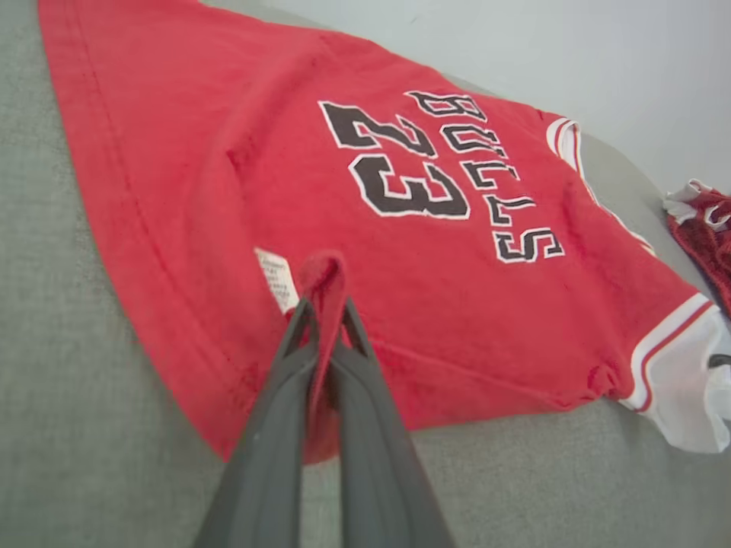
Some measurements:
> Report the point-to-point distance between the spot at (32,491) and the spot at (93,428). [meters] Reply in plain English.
In the real scene, the spot at (32,491) and the spot at (93,428) are separated by 0.019 meters, point to point.
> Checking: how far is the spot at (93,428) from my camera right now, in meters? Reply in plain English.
From where the picture was taken, the spot at (93,428) is about 0.094 meters away.
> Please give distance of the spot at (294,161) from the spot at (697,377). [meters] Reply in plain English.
The estimated distance from the spot at (697,377) to the spot at (294,161) is 0.239 meters.
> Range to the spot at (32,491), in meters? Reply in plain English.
The distance between the camera and the spot at (32,491) comes out to 0.082 meters.
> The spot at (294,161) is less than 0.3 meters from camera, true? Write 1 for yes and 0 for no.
1
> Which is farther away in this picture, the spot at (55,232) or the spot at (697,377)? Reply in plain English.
Of the spot at (55,232) and the spot at (697,377), the camera is farther from the spot at (697,377).
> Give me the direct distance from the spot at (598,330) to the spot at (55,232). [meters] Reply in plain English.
Measured in 3D, the distance from the spot at (598,330) to the spot at (55,232) is 0.275 meters.
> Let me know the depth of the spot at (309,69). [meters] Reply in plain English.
Looking through the camera, the spot at (309,69) is about 0.218 meters away.
